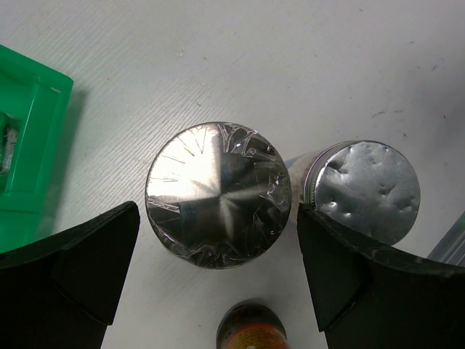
> From the jaws, how far left or right is the dark red-lidded jar at (x=250, y=331)?
right by 2.5 centimetres
> How far is the silver-lidded shaker jar at (x=218, y=194) from where the fingertips are?
2.1 centimetres
